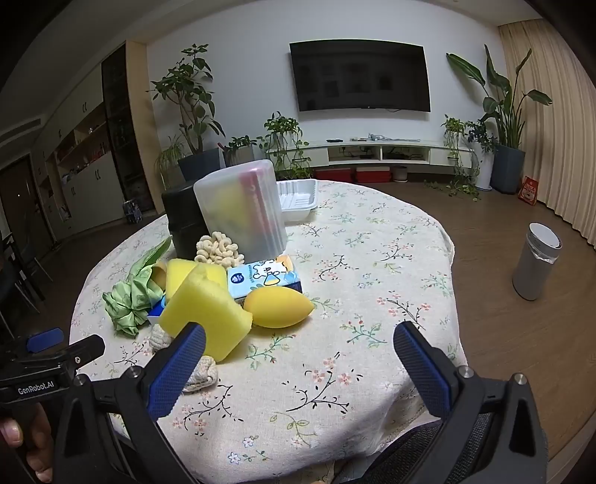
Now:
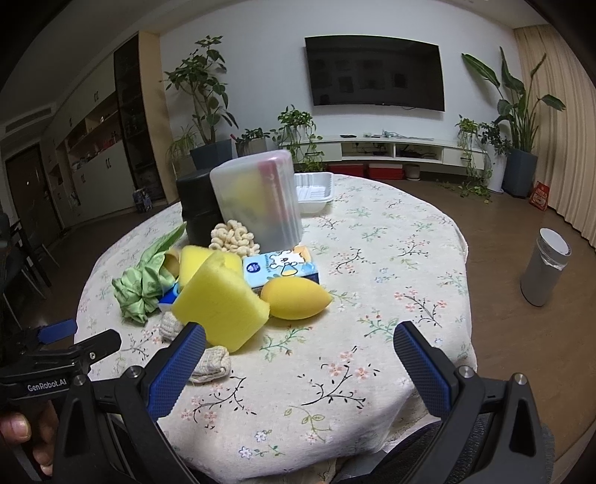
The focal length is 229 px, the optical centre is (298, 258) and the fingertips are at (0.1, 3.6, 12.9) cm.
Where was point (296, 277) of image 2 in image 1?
[278, 286]
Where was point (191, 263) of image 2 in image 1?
[176, 276]
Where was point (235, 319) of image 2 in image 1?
[219, 329]
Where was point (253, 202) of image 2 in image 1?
[236, 213]
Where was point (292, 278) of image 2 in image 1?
[274, 288]
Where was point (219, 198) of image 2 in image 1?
[203, 210]
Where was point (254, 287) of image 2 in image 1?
[237, 297]
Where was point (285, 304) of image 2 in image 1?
[267, 314]
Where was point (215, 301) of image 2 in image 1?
[199, 313]
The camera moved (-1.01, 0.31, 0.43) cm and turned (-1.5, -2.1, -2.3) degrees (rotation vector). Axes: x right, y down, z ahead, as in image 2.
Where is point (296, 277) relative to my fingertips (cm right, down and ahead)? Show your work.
Match in image 1: (278, 286)
Lens distortion: small
With the camera's turn undone = (278, 286) rotated by (1.5, 2.1, 2.3) degrees = (285, 279)
Parallax in x = 285 - 296 = -11 px
Pixels from centre = 285 - 298 = -13 px
Depth = (focal length · move right - pixels from centre · move ahead) / parallax = (229 · (-1.01) - (-13) · 0.43) / (-11) = (-231.29 - (-5.59)) / (-11) = -225.7 / (-11) = 20.5 cm
Right of the camera = (x - centre x) · depth / focal length = (296 - 298) · 20.5 / 229 = -0.2 cm
Down from the camera = (y - centre y) · depth / focal length = (277 - 258) · 20.5 / 229 = 1.7 cm
Offset = (right, down, depth) - fingertips = (-0.2, 1.7, 20.5) - (0.1, 3.6, 12.9) = (-0.3, -1.9, 7.6) cm
Between the fingers? no
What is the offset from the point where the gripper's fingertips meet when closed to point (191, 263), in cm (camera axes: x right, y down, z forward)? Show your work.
Match in image 1: (176, 276)
Lens distortion: too large to triangulate
Estimated depth ≈ 20.2 cm
Right of the camera ≈ -10.2 cm
Down from the camera ≈ 0.4 cm
Offset = (right, down, depth) - fingertips = (-10.2, 0.4, 20.2) - (0.1, 3.6, 12.9) = (-10.3, -3.2, 7.3) cm
Between the fingers? no
